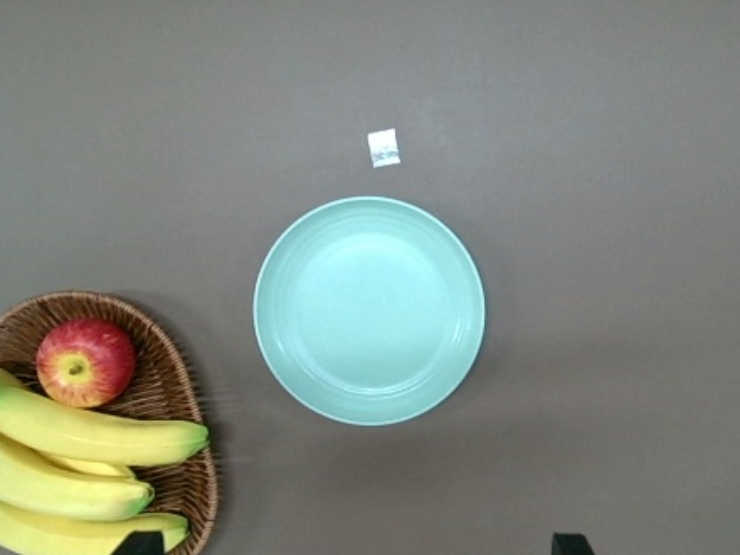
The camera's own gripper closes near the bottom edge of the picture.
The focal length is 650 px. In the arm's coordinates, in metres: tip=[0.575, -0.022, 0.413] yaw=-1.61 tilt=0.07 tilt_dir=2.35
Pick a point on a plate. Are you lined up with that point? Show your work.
Plate: pixel (369, 291)
Spot straight below the gripper: (413, 305)
Offset right in the image ~ -0.039 m
Offset up in the image ~ 0.012 m
Image right, in the arm's axes = (cos(yaw), sin(yaw)) = (cos(-1.61), sin(-1.61)) = (-0.039, -0.999)
Image up, in the arm's axes = (-sin(yaw), cos(yaw)) = (0.999, -0.039)
Move = offset right * image right + offset up * image up = -0.039 * (-0.039, -0.999) + 0.012 * (0.999, -0.039) = (0.014, 0.038) m
Goal = tip + move = (0.575, -0.022) + (0.014, 0.038) = (0.589, 0.016) m
Distance to move = sqrt(0.014**2 + 0.038**2) = 0.040 m
Lined up (within 0.02 m)? 0.040 >= 0.02, so no
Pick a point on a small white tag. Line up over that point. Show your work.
Small white tag: pixel (384, 142)
Spot straight below the gripper: (413, 305)
Offset right in the image ~ -0.023 m
Offset up in the image ~ 0.141 m
Image right, in the arm's axes = (cos(yaw), sin(yaw)) = (cos(-1.61), sin(-1.61)) = (-0.039, -0.999)
Image up, in the arm's axes = (-sin(yaw), cos(yaw)) = (0.999, -0.039)
Move = offset right * image right + offset up * image up = -0.023 * (-0.039, -0.999) + 0.141 * (0.999, -0.039) = (0.142, 0.017) m
Goal = tip + move = (0.575, -0.022) + (0.142, 0.017) = (0.717, -0.005) m
Distance to move = sqrt(0.142**2 + 0.017**2) = 0.143 m
Lined up before moving (within 0.02 m)? 0.143 >= 0.02, so no
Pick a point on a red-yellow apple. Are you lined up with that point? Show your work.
Red-yellow apple: pixel (84, 360)
Spot straight below the gripper: (413, 305)
Offset right in the image ~ -0.266 m
Offset up in the image ~ -0.032 m
Image right, in the arm's axes = (cos(yaw), sin(yaw)) = (cos(-1.61), sin(-1.61)) = (-0.039, -0.999)
Image up, in the arm's axes = (-sin(yaw), cos(yaw)) = (0.999, -0.039)
Move = offset right * image right + offset up * image up = -0.266 * (-0.039, -0.999) + (-0.032) * (0.999, -0.039) = (-0.022, 0.267) m
Goal = tip + move = (0.575, -0.022) + (-0.022, 0.267) = (0.553, 0.245) m
Distance to move = sqrt((-0.022)**2 + 0.267**2) = 0.268 m
Lined up (within 0.02 m)? 0.268 >= 0.02, so no
